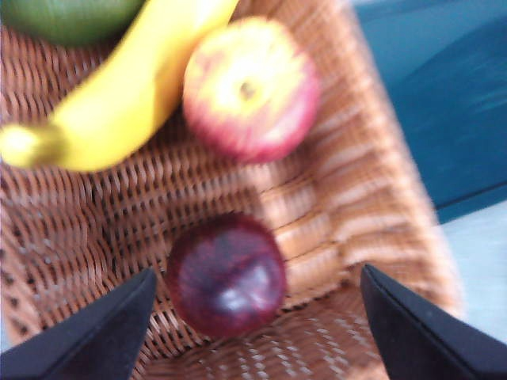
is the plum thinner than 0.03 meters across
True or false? False
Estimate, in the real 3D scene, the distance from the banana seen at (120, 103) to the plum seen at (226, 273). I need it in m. 0.093 meters
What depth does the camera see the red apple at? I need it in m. 0.163 meters
